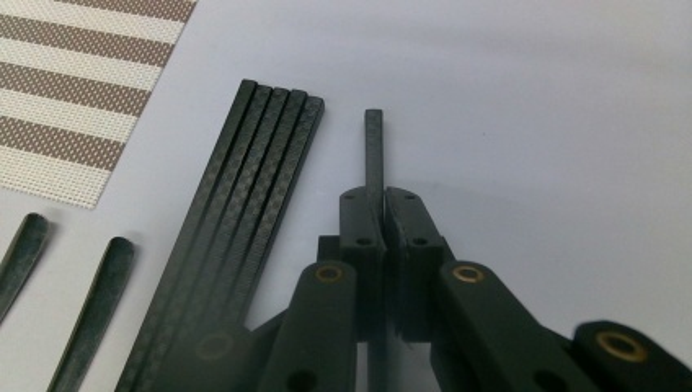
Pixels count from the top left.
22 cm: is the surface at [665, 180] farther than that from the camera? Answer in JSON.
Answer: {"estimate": false}
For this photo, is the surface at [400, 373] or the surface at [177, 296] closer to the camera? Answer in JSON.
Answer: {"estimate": "surface at [400, 373]"}
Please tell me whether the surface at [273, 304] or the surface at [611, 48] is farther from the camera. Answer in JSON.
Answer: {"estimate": "surface at [611, 48]"}
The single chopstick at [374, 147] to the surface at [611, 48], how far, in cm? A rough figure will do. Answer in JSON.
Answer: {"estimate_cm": 10}
